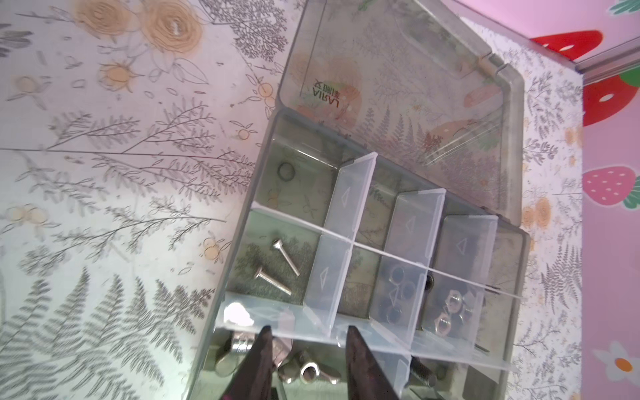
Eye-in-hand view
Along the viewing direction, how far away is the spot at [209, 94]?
Maybe 0.17 m.
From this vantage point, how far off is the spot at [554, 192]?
About 0.33 m.
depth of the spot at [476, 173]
The camera is 0.27 m from the spot at [476, 173].
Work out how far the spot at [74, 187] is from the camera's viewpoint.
That's 0.15 m.
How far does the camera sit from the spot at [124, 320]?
Around 0.16 m.
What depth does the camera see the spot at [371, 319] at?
Depth: 0.21 m.
